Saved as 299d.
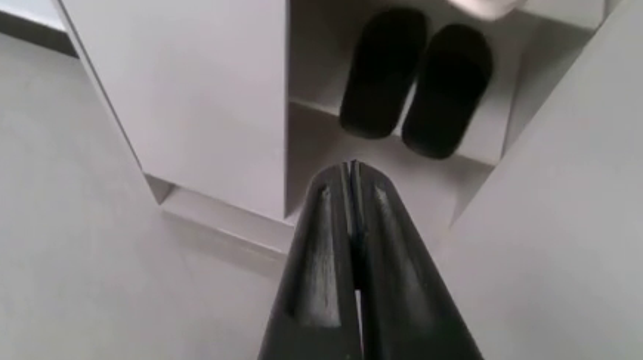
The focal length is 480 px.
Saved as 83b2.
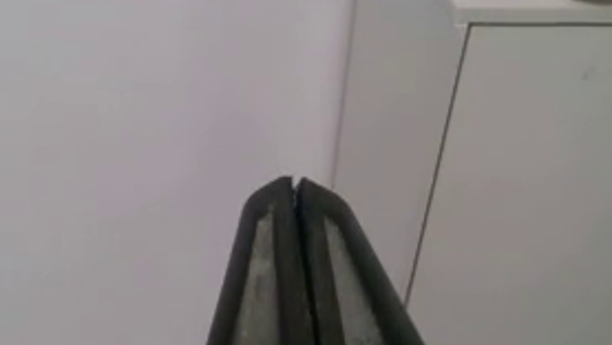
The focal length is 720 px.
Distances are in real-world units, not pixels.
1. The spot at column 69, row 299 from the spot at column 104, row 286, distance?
about 5.6 cm
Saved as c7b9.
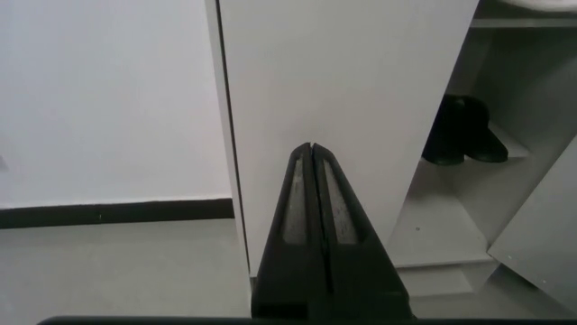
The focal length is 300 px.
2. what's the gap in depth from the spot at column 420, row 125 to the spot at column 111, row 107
about 26.5 cm
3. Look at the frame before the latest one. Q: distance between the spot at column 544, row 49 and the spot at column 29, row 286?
about 71.4 cm
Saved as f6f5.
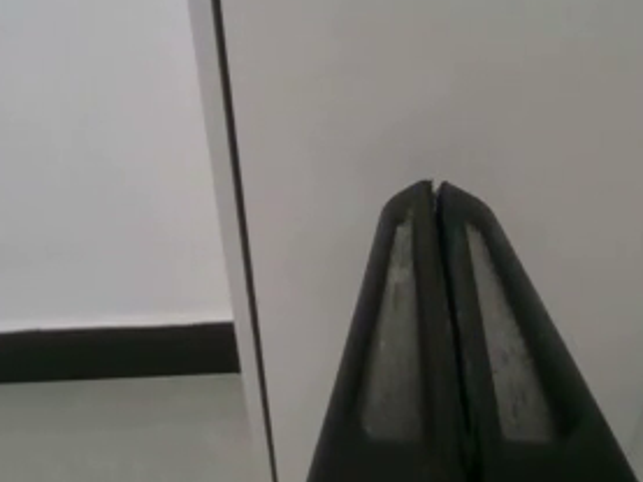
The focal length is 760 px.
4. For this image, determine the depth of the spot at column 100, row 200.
about 71.8 cm
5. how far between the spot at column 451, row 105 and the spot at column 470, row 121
about 1.3 cm
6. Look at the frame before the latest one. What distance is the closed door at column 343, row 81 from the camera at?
about 30.7 cm
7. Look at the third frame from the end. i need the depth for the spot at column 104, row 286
about 93.5 cm
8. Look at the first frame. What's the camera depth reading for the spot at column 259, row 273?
about 92.5 cm
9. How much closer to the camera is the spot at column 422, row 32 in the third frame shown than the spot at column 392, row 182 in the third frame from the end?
33.9 cm
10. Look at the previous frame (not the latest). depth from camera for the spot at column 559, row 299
about 51.5 cm
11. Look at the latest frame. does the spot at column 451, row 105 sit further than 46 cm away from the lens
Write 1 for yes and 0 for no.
0
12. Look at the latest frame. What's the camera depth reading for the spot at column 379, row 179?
about 34.7 cm
